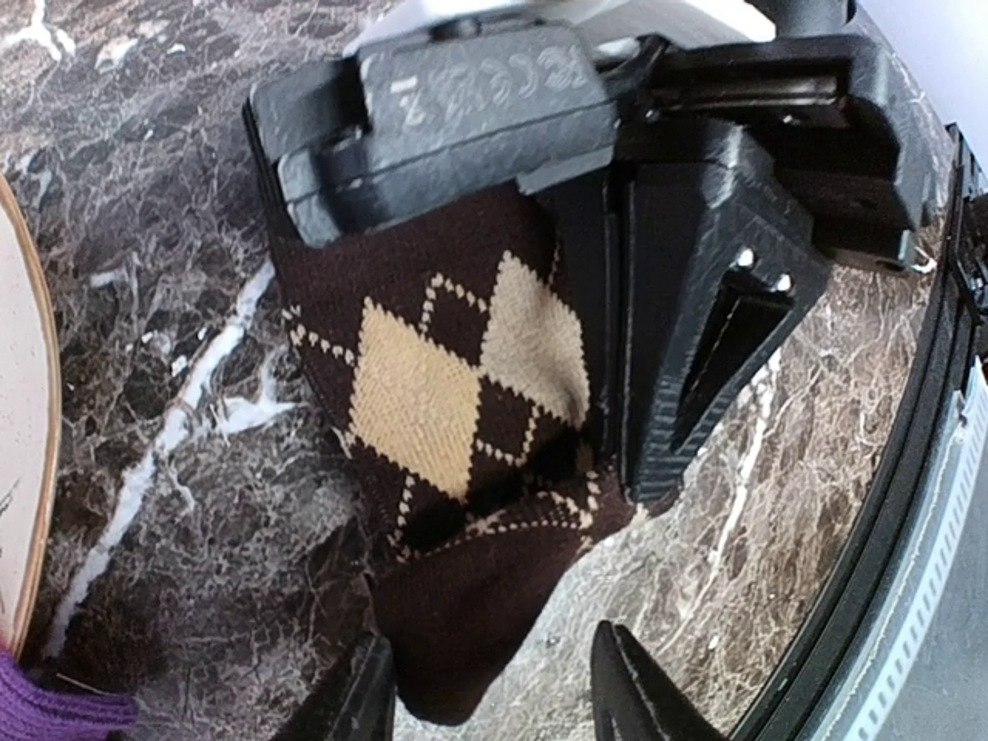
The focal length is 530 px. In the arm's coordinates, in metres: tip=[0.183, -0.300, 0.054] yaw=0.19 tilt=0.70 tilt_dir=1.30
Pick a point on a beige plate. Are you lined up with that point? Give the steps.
Beige plate: pixel (28, 348)
Where the gripper would land, going straight down: (473, 634)
Offset right in the picture ≈ -0.101 m
Offset up in the picture ≈ 0.057 m
Picture right, in the arm's axes = (cos(yaw), sin(yaw)) = (cos(0.19), sin(0.19)) = (0.982, 0.189)
Picture up, in the arm's axes = (-sin(yaw), cos(yaw)) = (-0.189, 0.982)
Move = offset right × picture right + offset up × picture up = -0.101 × (0.982, 0.189) + 0.057 × (-0.189, 0.982) = (-0.110, 0.037) m
New position = tip + move = (0.183, -0.300) + (-0.110, 0.037) = (0.073, -0.263) m
Length of the move = √((-0.110)² + 0.037²) = 0.116 m
Lined up (within 0.02 m)? 0.116 ≥ 0.02, so no
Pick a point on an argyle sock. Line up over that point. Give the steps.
Argyle sock: pixel (434, 328)
Where the gripper would land, going straight down: (473, 634)
Offset right in the picture ≈ -0.003 m
Offset up in the picture ≈ 0.070 m
Picture right, in the arm's axes = (cos(yaw), sin(yaw)) = (cos(0.19), sin(0.19)) = (0.982, 0.189)
Picture up, in the arm's axes = (-sin(yaw), cos(yaw)) = (-0.189, 0.982)
Move = offset right × picture right + offset up × picture up = -0.003 × (0.982, 0.189) + 0.070 × (-0.189, 0.982) = (-0.016, 0.068) m
New position = tip + move = (0.183, -0.300) + (-0.016, 0.068) = (0.167, -0.232) m
Length of the move = √((-0.016)² + 0.068²) = 0.070 m
Lined up already (within 0.02 m)? 0.070 ≥ 0.02, so no
